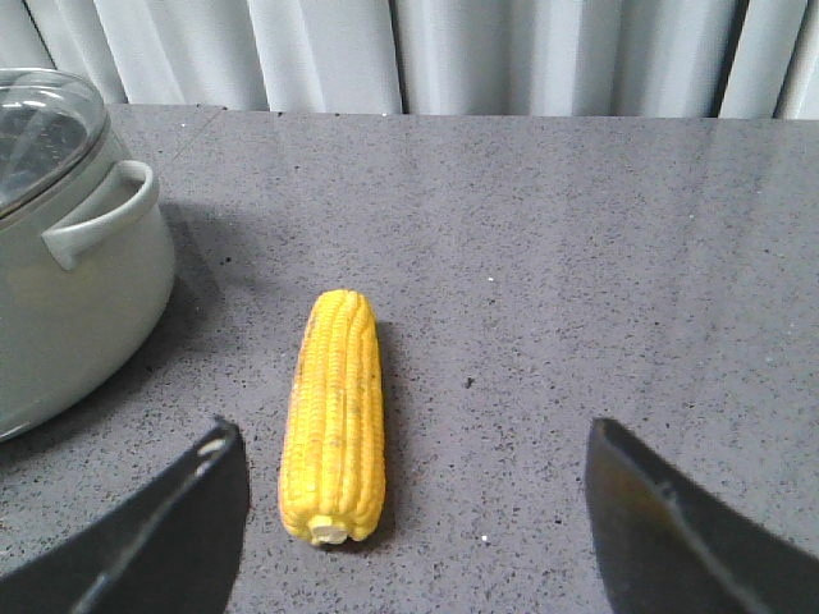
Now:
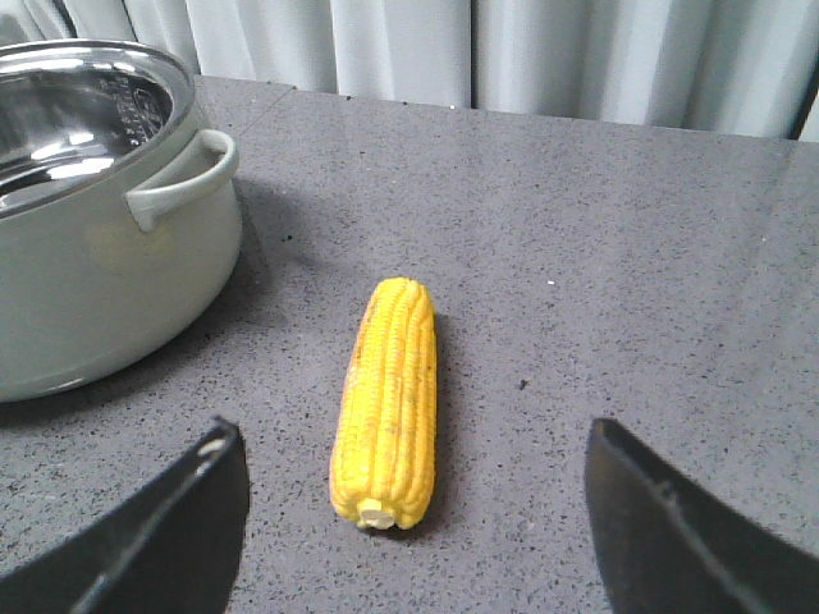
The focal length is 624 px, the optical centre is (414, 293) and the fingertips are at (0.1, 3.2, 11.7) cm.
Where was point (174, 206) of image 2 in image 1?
[95, 241]
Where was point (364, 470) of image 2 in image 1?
[310, 487]
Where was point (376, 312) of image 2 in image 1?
[316, 327]
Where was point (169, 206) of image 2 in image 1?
[89, 242]
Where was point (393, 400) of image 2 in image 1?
[337, 413]
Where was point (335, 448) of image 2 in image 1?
[282, 468]
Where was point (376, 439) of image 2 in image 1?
[321, 455]
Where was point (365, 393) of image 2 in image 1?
[308, 409]
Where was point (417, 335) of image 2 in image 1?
[358, 345]
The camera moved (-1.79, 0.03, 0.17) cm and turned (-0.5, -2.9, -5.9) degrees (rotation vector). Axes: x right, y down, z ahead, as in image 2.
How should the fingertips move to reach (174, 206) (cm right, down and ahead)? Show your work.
In image 1: (95, 241)
Lens distortion: small
Without the rotation = (95, 241) rotated by (0.5, 2.9, 5.9) degrees = (141, 207)
Parallax in x = 141 − 174 = -33 px
Pixels from centre = 141 − 414 = -273 px
Depth = (focal length × move right − pixels from centre × move ahead) / parallax = (624 × (-1.79) − (-273) × 0.17) / (-33) = (-1116.96 − (-46.41)) / (-33) = -1070.55 / (-33) = 32.4 cm
Right of the camera ≈ -12.3 cm
Down from the camera ≈ -4.5 cm
From the fingertips = (right, down, depth) − fingertips = (-12.3, -4.5, 32.4) − (0.1, 3.2, 11.7) = (-12.4, -7.7, 20.7) cm
Between the fingers? no
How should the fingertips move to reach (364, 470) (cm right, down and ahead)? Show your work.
In image 1: (310, 487)
Lens distortion: small
Without the rotation = (310, 487) rotated by (0.5, 2.9, 5.9) degrees = (324, 470)
Parallax in x = 324 − 364 = -40 px
Pixels from centre = 324 − 414 = -90 px
Depth = (focal length × move right − pixels from centre × move ahead) / parallax = (624 × (-1.79) − (-90) × 0.17) / (-40) = (-1116.96 − (-15.3)) / (-40) = -1101.66 / (-40) = 27.5 cm
Right of the camera = (x − centre x) × depth / focal length = (364 − 414) × 27.5 / 624 = -2.2 cm
Down from the camera = (y − centre y) × depth / focal length = (470 − 293) × 27.5 / 624 = 7.8 cm
From the fingertips = (right, down, depth) − fingertips = (-2.2, 7.8, 27.5) − (0.1, 3.2, 11.7) = (-2.3, 4.6, 15.8) cm
Between the fingers? no
